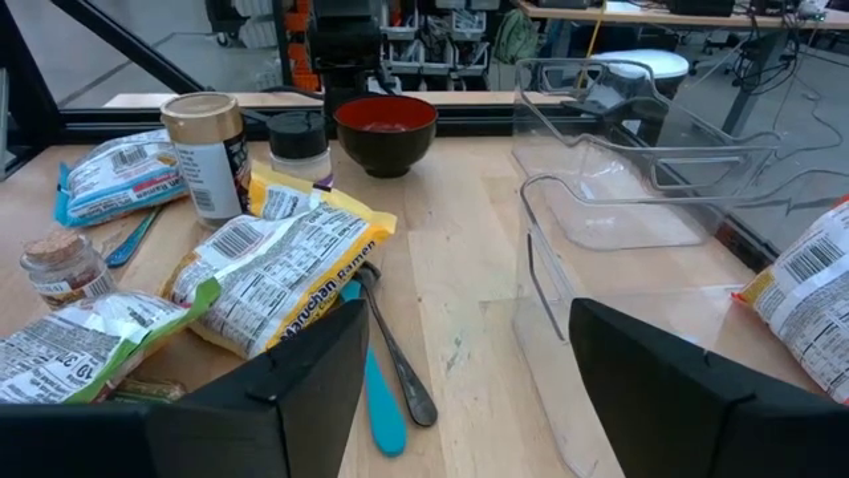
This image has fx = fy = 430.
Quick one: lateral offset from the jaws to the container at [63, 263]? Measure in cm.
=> left: 25.5 centimetres
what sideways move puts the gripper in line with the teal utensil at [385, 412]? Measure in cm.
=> left: 3.5 centimetres
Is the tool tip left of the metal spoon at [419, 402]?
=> no
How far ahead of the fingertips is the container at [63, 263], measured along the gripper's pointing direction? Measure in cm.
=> roughly 16.4 centimetres
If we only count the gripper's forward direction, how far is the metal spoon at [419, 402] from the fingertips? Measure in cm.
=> roughly 11.4 centimetres
